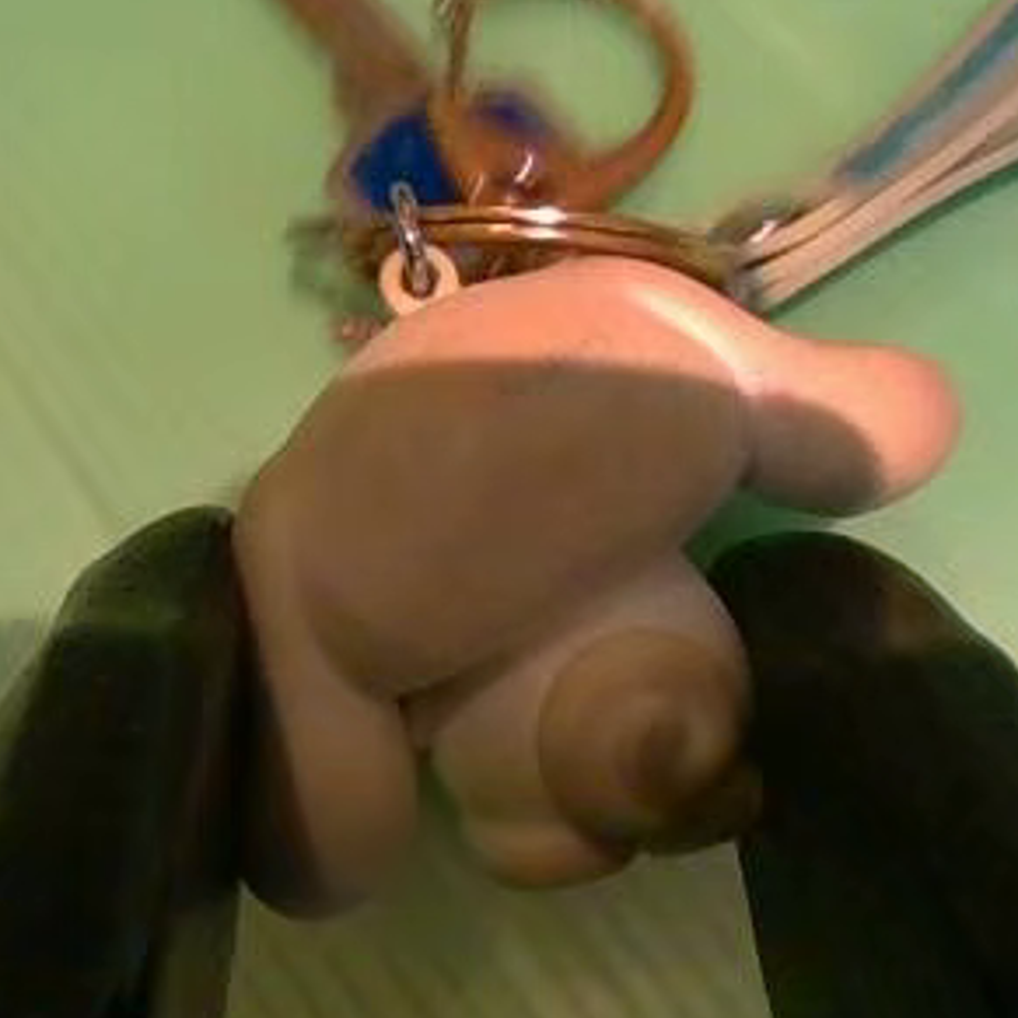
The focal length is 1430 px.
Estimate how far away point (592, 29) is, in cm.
14.0
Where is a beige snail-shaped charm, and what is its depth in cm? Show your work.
Location: (477, 592)
Edge pixels: (589, 260), (609, 868)
Span in pixels = sqrt((609 - 589)^2 + (868 - 260)^2) = 608 px
Physical span ≈ 3.7 cm
Distance = focal length * physical span / span in pixels = 1430 * 3.7 / 608 = 8.7 cm
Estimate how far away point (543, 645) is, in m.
0.09
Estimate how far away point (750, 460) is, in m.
0.08
